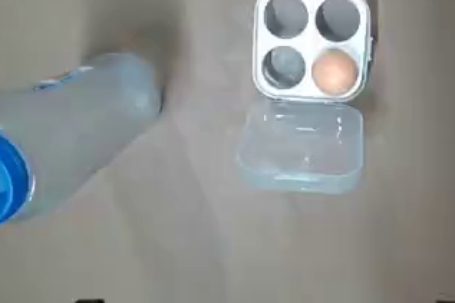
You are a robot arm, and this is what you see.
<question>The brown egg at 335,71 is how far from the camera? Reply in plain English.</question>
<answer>Maybe 50 centimetres.</answer>
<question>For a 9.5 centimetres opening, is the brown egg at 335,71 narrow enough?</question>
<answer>Yes</answer>
